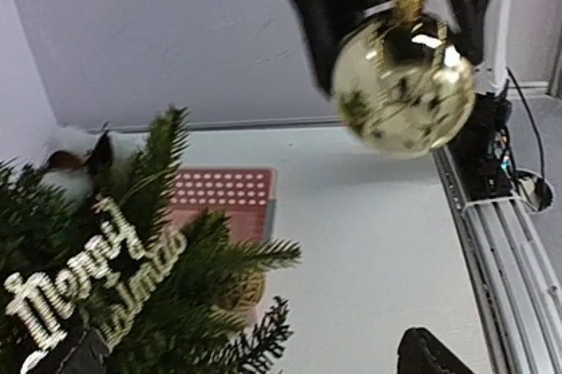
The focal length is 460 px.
Input: If a robot misplaced the gold bauble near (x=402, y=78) onto the tree's location, which direction in the image fixes it, right or left?
[A] left [B] right
Output: B
Input: Would 'it's to the right of the tree' be a correct hint for locating the gold bauble in this photo?
[A] yes [B] no
Output: A
Input: Measuring distance in pixels from the image's bottom edge, which of the tree or the gold bauble is farther?
[A] the tree [B] the gold bauble
Output: B
